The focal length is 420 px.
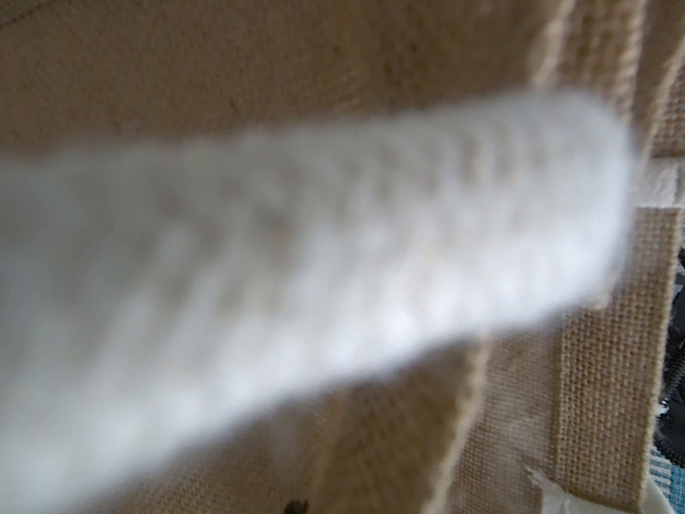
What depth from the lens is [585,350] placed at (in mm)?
143

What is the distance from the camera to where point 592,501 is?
5.73 inches

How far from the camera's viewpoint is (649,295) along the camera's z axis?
129 mm

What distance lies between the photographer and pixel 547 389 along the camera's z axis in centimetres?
15.3

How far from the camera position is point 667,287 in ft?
0.438
